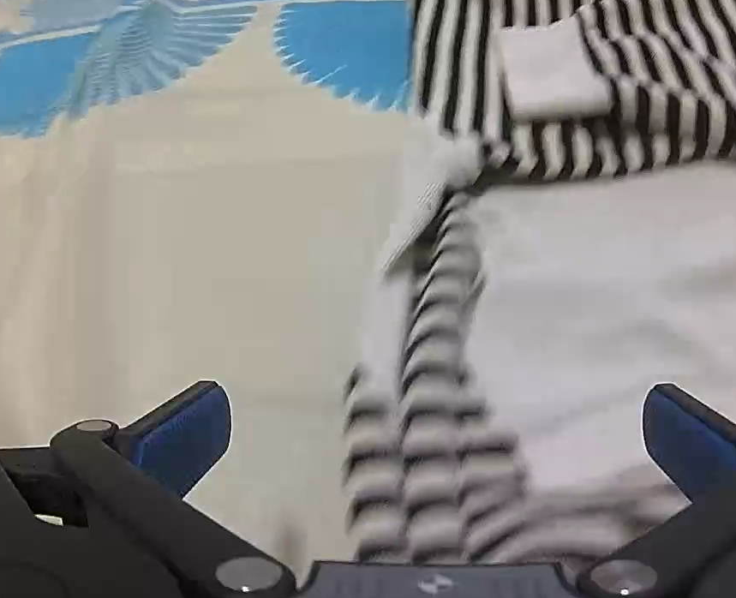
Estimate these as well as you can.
How far away does the spot at (133, 589) sit from the point where this was shot? No need to be exact. Reply in plain English. -> The distance between the lens and the spot at (133, 589) is 0.06 m.
How far away does the spot at (38, 250) sit from the point where this was shot? No need to be exact. Reply in plain English. -> The distance between the lens and the spot at (38, 250) is 0.32 m.
How far away does the spot at (7, 6) sit from the point where this was shot? No need to be exact. Reply in plain English. -> The distance between the lens and the spot at (7, 6) is 0.57 m.
How far away does the spot at (548, 395) sit from the point where this was shot? No need to be exact. Reply in plain English. -> The distance between the lens and the spot at (548, 395) is 0.23 m.
